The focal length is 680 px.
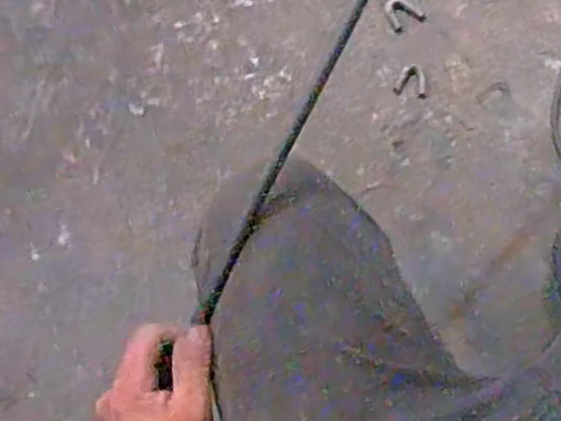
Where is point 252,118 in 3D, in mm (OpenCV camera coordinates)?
(-34, -117, 870)

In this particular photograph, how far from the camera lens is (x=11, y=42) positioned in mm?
958

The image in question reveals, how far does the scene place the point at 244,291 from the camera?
530mm

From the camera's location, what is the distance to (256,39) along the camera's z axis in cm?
89.8

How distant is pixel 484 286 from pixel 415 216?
0.116 m

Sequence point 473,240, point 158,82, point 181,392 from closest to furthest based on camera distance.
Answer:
point 181,392
point 473,240
point 158,82

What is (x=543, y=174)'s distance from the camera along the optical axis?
0.790m

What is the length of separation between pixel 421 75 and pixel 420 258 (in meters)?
0.233

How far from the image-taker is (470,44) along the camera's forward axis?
2.792ft

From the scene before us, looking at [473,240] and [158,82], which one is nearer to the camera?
[473,240]

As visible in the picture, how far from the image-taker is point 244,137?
0.865 m

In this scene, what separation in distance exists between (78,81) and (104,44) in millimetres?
58

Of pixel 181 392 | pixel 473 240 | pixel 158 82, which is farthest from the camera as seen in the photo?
pixel 158 82

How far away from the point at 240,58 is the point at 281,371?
49.5cm

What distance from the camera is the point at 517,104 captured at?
2.708 ft

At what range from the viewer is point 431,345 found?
0.523 metres

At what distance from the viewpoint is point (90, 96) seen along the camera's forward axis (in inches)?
36.44

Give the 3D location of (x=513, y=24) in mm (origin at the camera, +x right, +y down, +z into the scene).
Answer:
(308, -246, 844)

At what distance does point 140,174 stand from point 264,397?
0.433 metres

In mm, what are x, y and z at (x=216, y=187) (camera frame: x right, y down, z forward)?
(-73, -30, 849)

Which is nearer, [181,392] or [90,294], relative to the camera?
[181,392]

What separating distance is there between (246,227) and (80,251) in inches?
15.22

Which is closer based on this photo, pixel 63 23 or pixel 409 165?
pixel 409 165
